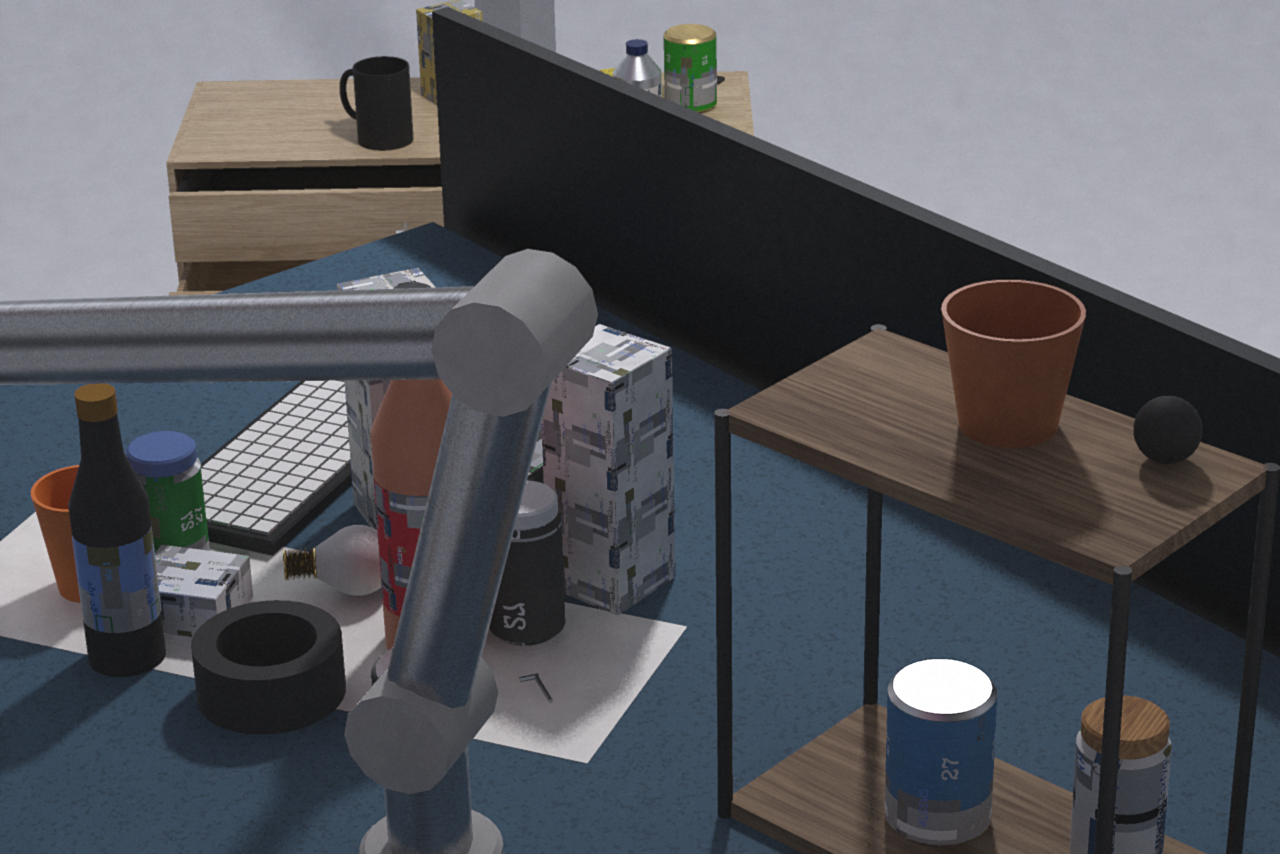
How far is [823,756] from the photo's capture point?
2043mm

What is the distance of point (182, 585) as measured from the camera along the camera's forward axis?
222.2cm

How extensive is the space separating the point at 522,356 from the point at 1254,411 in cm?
71.3

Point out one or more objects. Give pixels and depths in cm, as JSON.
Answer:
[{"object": "jar", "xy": [532, 573], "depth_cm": 217.0}, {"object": "box", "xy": [613, 468], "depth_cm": 218.0}]

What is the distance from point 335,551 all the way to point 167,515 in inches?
5.67

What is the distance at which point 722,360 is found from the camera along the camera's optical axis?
8.707 ft

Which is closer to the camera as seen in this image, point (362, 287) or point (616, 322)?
point (362, 287)

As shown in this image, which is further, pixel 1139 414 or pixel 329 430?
pixel 329 430

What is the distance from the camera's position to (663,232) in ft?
8.739

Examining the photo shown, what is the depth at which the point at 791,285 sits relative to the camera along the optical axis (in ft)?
8.321

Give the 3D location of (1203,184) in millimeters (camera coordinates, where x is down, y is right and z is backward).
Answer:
(-442, 1026, -5155)

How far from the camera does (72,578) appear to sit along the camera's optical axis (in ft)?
7.424

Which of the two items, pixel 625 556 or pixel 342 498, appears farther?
pixel 342 498

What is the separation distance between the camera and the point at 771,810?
1.985 meters

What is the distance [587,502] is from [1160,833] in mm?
548

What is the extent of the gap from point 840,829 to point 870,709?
6.00 inches

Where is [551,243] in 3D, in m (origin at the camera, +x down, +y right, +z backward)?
(-0.183, -0.088, -2.818)

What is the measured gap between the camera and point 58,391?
2.611 m
